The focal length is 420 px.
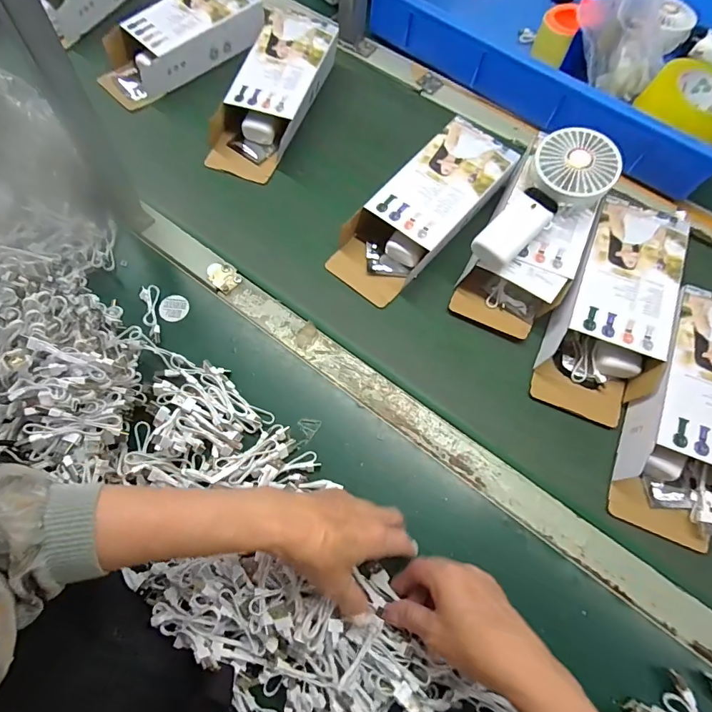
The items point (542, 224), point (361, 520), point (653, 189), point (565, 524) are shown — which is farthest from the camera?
point (653, 189)

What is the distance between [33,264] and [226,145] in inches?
12.32

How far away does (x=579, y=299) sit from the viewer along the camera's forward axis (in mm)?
481

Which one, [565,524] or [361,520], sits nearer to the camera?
[361,520]

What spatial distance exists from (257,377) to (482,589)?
0.29 meters

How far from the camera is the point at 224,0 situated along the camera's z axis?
0.65 meters

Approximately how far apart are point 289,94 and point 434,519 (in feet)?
1.80

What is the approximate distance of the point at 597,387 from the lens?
19.20 inches

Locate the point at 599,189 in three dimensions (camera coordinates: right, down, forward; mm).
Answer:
(253, -172, 491)

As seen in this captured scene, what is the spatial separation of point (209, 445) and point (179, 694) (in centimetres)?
21.4

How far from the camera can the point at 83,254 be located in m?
0.47

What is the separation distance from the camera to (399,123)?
633 mm

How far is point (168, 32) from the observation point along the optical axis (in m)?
0.61

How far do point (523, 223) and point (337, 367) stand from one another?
0.819 feet

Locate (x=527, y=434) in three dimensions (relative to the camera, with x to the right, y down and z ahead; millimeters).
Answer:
(190, 93, 489)

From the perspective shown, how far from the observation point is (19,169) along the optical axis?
1.469ft

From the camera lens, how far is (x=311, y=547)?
0.28m

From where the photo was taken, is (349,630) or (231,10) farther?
(231,10)

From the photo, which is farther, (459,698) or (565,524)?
(565,524)

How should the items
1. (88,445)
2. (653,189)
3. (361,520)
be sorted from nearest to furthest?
(361,520)
(88,445)
(653,189)

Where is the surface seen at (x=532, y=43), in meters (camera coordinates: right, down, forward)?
(0.261, -0.468, 0.716)

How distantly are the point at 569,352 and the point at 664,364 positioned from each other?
84mm

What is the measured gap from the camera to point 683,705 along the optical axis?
0.35m
